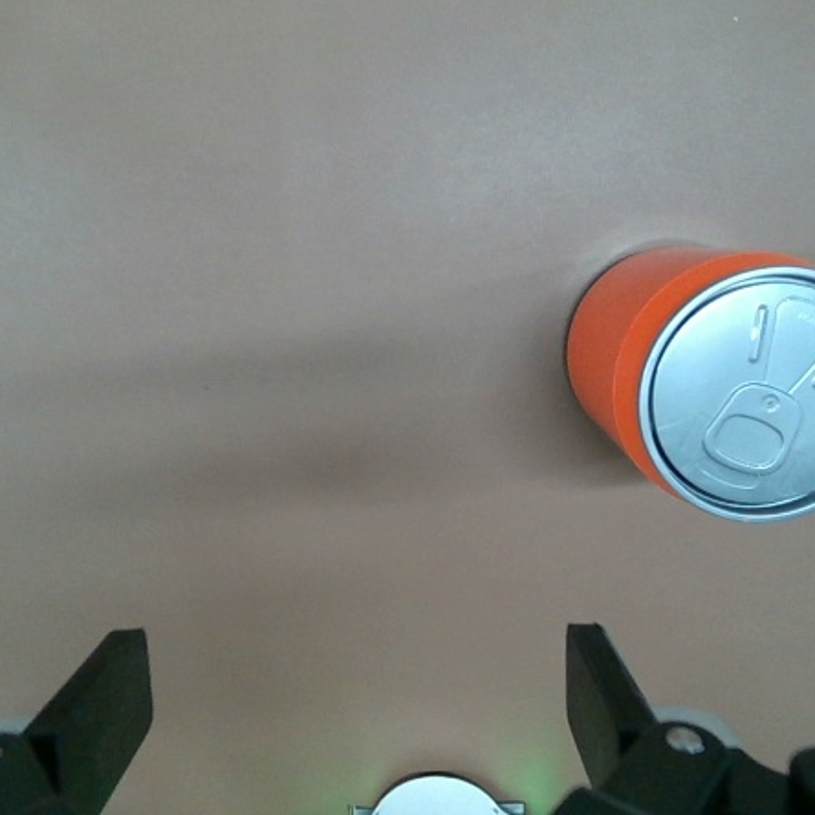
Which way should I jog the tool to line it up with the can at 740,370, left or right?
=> Right
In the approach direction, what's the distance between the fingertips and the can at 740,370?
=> 284 mm
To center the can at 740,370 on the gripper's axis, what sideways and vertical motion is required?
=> 224 mm right; 32 mm up
